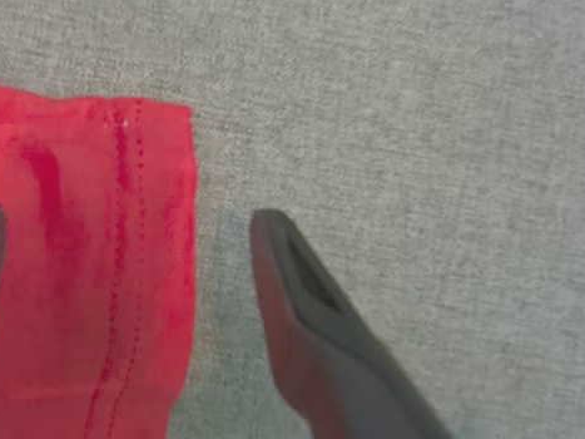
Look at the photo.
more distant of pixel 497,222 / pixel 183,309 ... pixel 497,222
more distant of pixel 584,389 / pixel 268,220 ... pixel 584,389
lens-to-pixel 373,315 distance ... 15.1 centimetres
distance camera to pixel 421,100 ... 15.3 centimetres
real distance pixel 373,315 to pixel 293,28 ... 6.7 centimetres
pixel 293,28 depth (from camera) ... 14.3 centimetres
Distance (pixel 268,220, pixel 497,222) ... 7.4 centimetres
